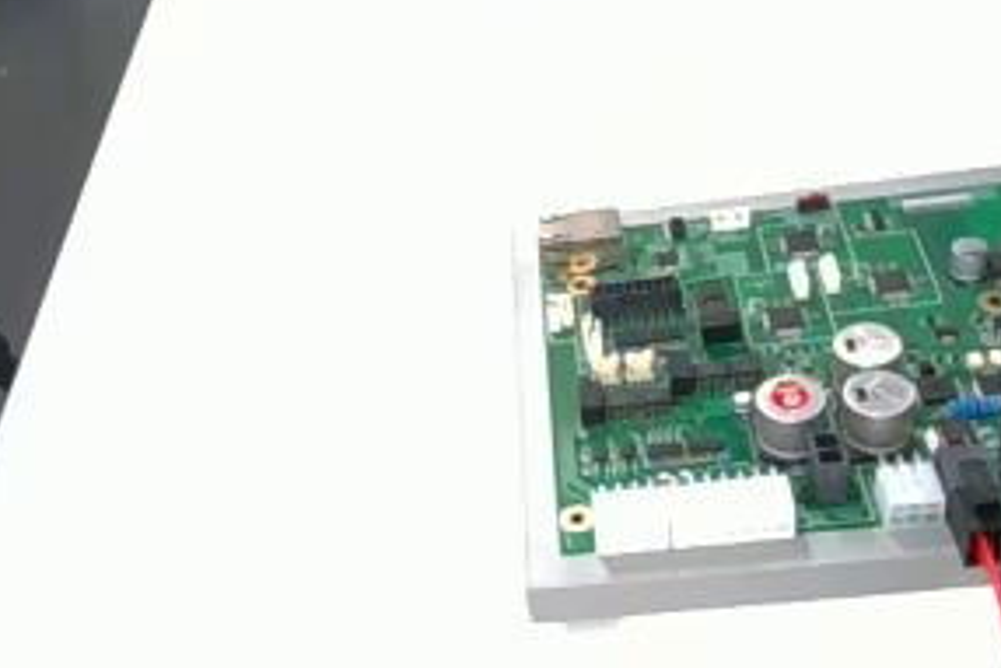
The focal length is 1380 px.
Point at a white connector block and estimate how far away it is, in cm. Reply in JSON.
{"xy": [901, 498], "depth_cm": 34.6}
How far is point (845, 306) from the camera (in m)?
0.41
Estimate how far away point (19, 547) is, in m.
0.61
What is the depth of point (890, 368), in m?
0.37
